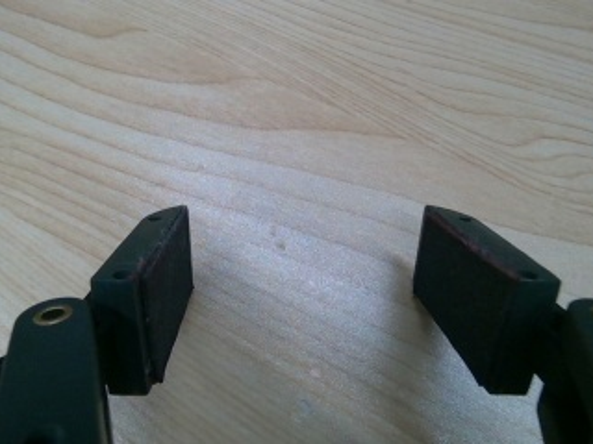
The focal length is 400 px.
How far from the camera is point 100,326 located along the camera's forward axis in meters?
0.06

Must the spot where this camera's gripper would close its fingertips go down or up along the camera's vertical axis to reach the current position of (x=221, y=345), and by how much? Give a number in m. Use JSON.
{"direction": "down", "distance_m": 0.026}

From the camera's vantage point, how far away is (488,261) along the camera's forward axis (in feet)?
0.24

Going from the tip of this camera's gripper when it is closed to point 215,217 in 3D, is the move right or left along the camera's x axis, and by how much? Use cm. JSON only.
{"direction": "left", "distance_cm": 2.7}

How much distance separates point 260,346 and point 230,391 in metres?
0.01

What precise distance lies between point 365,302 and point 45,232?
0.319 feet

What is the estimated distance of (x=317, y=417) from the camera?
0.10 m

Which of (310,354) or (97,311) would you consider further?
(310,354)

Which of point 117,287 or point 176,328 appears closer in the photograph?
point 117,287

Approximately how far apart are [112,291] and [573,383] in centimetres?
7.3

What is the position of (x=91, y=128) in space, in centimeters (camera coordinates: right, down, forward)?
(-7.1, -3.3, 13.5)

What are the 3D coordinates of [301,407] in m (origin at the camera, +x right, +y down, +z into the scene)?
(0.001, 0.046, 0.100)

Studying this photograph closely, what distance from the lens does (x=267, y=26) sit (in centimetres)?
16.3

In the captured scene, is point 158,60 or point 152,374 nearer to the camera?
point 152,374

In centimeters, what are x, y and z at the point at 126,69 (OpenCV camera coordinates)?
(-6.4, -5.8, 14.9)

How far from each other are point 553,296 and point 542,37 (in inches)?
5.57

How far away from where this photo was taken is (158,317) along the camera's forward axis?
7.1cm

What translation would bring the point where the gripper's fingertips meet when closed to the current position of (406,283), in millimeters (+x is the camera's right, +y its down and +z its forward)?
(29, 11, 4)

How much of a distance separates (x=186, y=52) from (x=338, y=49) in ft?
0.19

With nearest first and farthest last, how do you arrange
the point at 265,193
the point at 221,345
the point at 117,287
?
1. the point at 117,287
2. the point at 221,345
3. the point at 265,193

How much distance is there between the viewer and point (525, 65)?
0.520 ft

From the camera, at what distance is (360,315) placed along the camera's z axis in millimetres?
112

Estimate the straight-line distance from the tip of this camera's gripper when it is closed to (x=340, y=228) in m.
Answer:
0.02

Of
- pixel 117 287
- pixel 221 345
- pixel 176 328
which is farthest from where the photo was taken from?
pixel 221 345

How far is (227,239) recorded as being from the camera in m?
0.12

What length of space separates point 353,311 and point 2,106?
14.1cm

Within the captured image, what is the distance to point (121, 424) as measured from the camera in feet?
0.31
